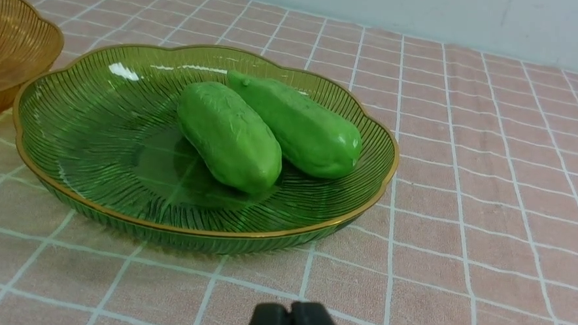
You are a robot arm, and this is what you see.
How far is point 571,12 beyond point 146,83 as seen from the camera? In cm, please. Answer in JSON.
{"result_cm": 24.0}

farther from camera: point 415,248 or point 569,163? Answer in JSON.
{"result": "point 569,163"}

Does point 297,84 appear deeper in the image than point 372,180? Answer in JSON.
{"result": true}

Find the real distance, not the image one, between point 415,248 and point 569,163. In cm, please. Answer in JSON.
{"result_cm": 21.7}

